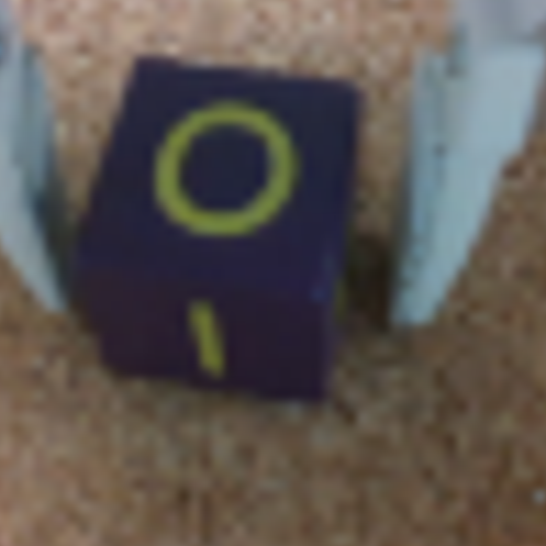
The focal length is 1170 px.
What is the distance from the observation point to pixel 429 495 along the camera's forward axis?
0.170m

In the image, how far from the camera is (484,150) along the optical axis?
0.164 m

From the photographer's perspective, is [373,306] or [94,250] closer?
[94,250]

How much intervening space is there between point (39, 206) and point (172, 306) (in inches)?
1.39

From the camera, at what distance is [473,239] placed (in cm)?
19.1

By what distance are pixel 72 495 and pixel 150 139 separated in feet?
0.176

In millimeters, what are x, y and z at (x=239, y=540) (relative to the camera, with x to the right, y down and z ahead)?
(-5, 38, 168)

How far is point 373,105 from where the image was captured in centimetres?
20.6

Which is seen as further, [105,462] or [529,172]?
[529,172]

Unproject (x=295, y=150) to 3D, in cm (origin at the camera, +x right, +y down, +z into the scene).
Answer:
(0.3, -1.7, 15.9)

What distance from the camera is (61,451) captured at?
17.5cm

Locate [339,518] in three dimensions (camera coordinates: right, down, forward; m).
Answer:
(0.010, 0.035, 0.169)

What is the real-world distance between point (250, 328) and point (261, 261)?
0.037ft

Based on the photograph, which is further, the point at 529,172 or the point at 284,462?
the point at 529,172

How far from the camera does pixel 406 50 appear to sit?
21.2cm

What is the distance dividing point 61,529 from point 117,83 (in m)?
0.082

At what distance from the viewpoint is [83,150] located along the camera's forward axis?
202 mm

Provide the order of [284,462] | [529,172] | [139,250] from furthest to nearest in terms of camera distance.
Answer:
1. [529,172]
2. [284,462]
3. [139,250]

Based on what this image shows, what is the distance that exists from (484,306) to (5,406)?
7.6cm

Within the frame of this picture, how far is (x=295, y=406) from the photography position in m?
0.178

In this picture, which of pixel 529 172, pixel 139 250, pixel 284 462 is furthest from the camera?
pixel 529 172

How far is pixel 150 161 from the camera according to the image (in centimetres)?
15.9
